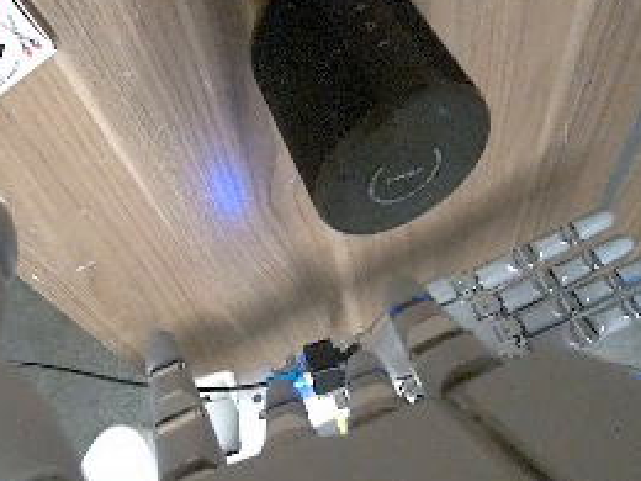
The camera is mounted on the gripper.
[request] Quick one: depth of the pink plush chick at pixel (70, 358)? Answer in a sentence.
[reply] I don't see a pink plush chick.
[request] Point to the speaker, then give the depth in centimeters.
[reply] (368, 82), 23.1cm
